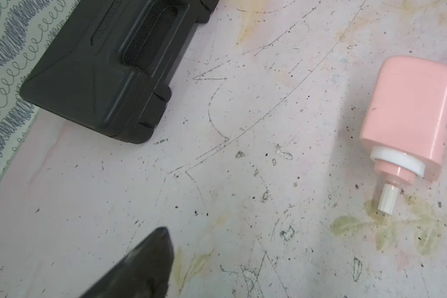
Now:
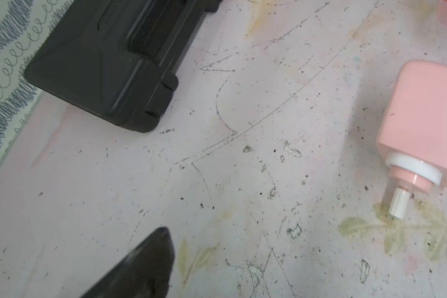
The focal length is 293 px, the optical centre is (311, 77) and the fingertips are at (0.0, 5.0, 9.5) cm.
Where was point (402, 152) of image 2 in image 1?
[385, 146]
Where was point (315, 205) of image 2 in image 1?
[306, 206]
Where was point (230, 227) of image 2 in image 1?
[224, 233]
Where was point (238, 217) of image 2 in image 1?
[232, 222]
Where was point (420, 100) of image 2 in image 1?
[401, 94]
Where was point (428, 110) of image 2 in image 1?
[409, 102]
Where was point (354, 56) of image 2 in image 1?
[341, 58]
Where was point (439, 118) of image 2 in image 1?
[419, 110]
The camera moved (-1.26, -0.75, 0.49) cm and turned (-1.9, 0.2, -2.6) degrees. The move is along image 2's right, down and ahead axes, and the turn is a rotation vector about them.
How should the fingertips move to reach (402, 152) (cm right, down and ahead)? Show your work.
Same point in image 1: (385, 146)
Lens distortion: small
With the camera's turn undone = (385, 146) rotated by (1.9, -0.2, 2.6) degrees = (380, 139)
Parallax in x = 380 - 402 = -22 px
Pixels from centre = 380 - 311 = 69 px
Depth = (focal length * move right - pixels from centre * move ahead) / parallax = (293 * (-1.26) - 69 * 0.49) / (-22) = (-369.18 - 33.81) / (-22) = -402.99 / (-22) = 18.3 cm
Right of the camera ≈ 5.7 cm
Down from the camera ≈ 4.4 cm
Offset = (right, down, depth) - fingertips = (5.7, 4.4, 18.3) - (0.0, 5.0, 9.5) = (5.7, -0.6, 8.8) cm
Between the fingers? no
